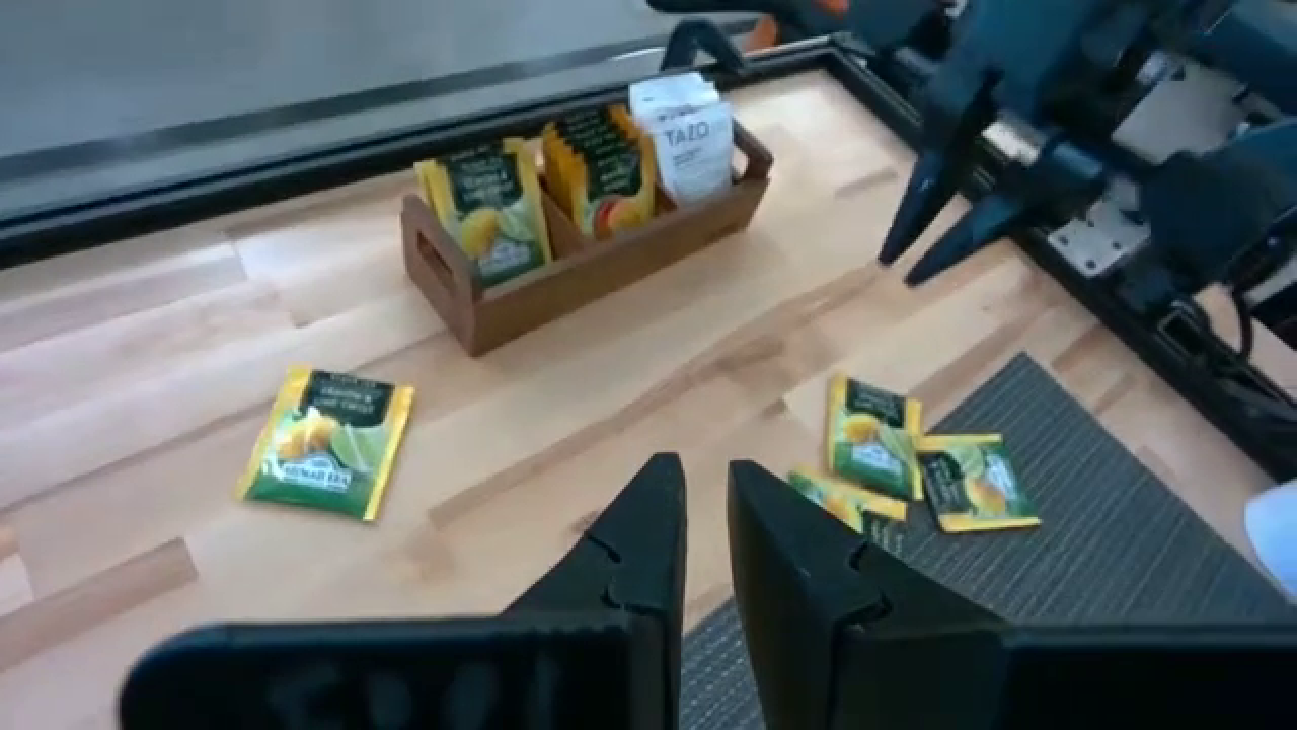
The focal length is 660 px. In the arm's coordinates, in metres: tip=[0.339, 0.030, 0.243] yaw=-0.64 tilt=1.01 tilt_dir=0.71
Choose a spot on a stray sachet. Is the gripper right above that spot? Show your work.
Stray sachet: at (325, 439)
Where the gripper would land: (501, 708)
Gap right in the picture: about -0.106 m
Gap up in the picture: about 0.118 m
Picture right, in the arm's axes = (cos(yaw), sin(yaw)) = (cos(-0.64), sin(-0.64)) = (0.802, -0.597)
Picture up, in the arm's axes = (-sin(yaw), cos(yaw)) = (0.597, 0.802)
Move = gap right * picture right + gap up * picture up = -0.106 * (0.802, -0.597) + 0.118 * (0.597, 0.802) = (-0.015, 0.158) m
Goal = tip + move = (0.339, 0.030) + (-0.015, 0.158) = (0.324, 0.188) m
Distance to move = sqrt((-0.015)^2 + 0.158^2) = 0.159 m
Lined up (within 0.02 m)? 0.159 >= 0.02, so no
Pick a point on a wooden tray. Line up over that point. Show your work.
Wooden tray: at (588, 232)
Where the gripper would land: (501, 708)
Gap right in the picture: about 0.012 m
Gap up in the picture: about 0.259 m
Picture right, in the arm's axes = (cos(yaw), sin(yaw)) = (cos(-0.64), sin(-0.64)) = (0.802, -0.597)
Picture up, in the arm's axes = (-sin(yaw), cos(yaw)) = (0.597, 0.802)
Move = gap right * picture right + gap up * picture up = 0.012 * (0.802, -0.597) + 0.259 * (0.597, 0.802) = (0.164, 0.201) m
Goal = tip + move = (0.339, 0.030) + (0.164, 0.201) = (0.503, 0.231) m
Distance to move = sqrt(0.164^2 + 0.201^2) = 0.259 m
Lined up before the move (within 0.02 m)? 0.259 >= 0.02, so no
